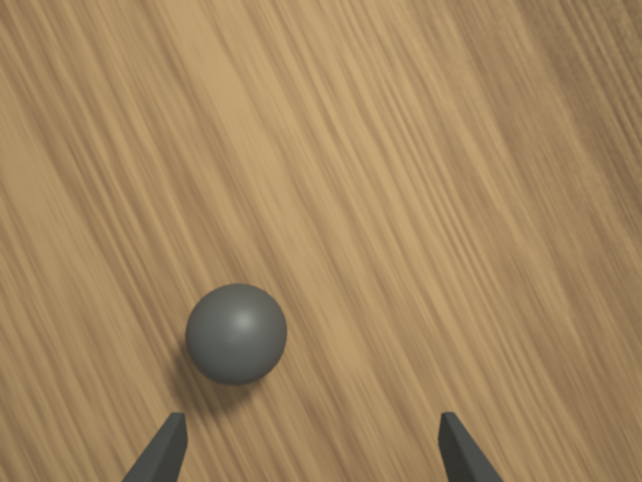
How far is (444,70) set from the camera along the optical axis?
0.925 feet

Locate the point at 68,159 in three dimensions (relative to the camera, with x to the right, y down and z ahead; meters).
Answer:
(-0.158, -0.051, 0.273)

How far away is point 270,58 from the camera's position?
0.28 m

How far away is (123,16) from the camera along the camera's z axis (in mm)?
275

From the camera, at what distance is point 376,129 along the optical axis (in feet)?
0.92

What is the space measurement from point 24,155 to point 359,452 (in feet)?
0.92

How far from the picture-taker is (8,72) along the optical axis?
27.3 cm

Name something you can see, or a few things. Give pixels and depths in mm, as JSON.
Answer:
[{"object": "ball", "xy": [236, 334], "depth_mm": 220}]

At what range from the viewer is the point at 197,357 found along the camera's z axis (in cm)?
22.6

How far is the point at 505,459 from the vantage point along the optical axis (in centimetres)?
28.0

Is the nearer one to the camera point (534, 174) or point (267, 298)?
point (267, 298)

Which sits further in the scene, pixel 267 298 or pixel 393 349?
pixel 393 349

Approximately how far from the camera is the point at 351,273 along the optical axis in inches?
10.96

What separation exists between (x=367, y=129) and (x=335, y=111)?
0.02m

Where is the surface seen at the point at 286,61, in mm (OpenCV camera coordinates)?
(-22, -114, 279)

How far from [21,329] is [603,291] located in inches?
14.60

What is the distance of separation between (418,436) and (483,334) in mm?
77
